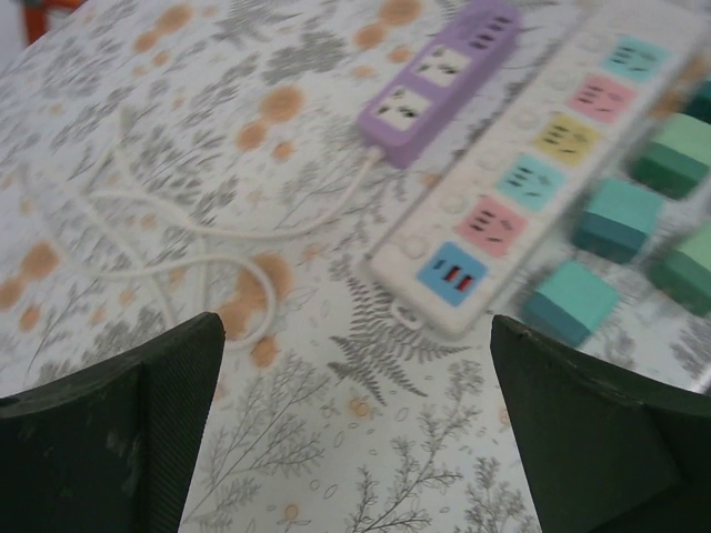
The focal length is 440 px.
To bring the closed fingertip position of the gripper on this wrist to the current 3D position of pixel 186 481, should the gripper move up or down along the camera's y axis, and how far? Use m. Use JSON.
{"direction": "down", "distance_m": 0.040}

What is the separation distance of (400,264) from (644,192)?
0.543ft

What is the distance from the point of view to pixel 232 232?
14.11 inches

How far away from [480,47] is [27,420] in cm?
37.3

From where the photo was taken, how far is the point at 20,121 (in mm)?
468

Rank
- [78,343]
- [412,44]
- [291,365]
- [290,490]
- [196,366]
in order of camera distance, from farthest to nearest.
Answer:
[412,44] > [78,343] > [291,365] > [290,490] > [196,366]

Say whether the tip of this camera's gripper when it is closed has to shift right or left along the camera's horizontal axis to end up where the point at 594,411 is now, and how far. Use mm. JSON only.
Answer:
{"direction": "right", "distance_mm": 46}

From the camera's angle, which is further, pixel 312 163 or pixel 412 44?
pixel 412 44

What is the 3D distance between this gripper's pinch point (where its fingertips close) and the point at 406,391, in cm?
16.1

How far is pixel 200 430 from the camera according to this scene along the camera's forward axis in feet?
0.422

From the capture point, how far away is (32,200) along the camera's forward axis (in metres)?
0.423

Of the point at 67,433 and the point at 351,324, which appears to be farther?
the point at 351,324

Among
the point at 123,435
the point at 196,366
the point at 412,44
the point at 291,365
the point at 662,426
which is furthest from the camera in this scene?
the point at 412,44

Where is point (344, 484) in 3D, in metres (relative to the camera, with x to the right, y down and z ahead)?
(-0.004, 0.140, 0.279)

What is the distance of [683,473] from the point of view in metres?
0.061

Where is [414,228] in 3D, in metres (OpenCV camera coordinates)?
(0.044, -0.027, 0.299)

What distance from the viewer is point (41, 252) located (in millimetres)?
398

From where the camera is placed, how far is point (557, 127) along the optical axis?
304 millimetres

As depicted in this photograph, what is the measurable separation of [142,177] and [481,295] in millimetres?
324

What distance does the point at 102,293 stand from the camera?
0.368 metres

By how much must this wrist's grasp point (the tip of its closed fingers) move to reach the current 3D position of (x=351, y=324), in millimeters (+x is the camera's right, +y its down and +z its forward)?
(-1, 23, 166)

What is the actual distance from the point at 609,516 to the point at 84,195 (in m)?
0.463

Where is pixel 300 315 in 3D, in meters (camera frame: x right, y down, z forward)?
(-0.038, 0.036, 0.326)

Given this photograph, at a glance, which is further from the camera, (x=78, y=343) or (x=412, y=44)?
(x=412, y=44)

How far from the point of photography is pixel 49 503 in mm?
68

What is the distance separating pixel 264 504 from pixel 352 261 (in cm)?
17.8

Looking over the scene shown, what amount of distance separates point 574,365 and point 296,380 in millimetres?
240
